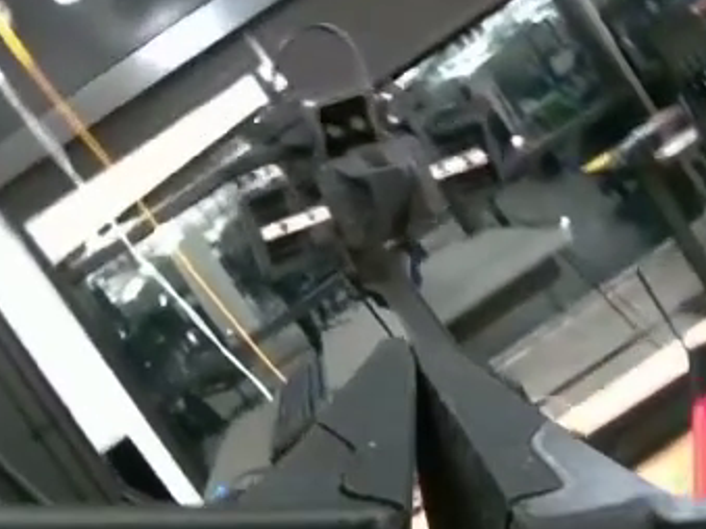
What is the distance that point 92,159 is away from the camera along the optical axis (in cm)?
383.9

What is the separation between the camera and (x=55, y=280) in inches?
153.46

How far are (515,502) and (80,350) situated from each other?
4101mm

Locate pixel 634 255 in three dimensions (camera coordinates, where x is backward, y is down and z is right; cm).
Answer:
(-375.9, -5.4, 156.2)

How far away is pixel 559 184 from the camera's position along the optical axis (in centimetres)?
377.3

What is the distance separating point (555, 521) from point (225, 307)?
12.523ft

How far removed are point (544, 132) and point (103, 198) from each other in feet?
8.397

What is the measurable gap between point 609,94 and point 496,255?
283.6 centimetres

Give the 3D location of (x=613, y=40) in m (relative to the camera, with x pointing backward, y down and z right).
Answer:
(-3.623, -1.213, 1.407)

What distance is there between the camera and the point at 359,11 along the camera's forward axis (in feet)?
12.087

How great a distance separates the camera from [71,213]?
3.910m

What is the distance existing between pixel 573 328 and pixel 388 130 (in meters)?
3.462

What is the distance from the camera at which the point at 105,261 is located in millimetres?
3886

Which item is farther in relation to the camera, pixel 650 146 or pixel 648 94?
pixel 648 94

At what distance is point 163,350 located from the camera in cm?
388.2

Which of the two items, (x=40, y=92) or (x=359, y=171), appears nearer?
(x=359, y=171)

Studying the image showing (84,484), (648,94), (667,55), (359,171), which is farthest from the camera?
(648,94)

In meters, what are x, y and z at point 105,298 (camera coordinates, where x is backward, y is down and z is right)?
(-3.881, 0.195, -1.424)

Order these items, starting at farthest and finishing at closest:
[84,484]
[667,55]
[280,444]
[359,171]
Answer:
[667,55]
[280,444]
[84,484]
[359,171]

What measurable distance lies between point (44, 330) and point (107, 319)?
13.37 inches

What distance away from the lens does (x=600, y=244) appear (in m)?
3.772

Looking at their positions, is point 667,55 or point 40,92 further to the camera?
point 40,92

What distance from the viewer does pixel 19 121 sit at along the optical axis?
379.6 cm
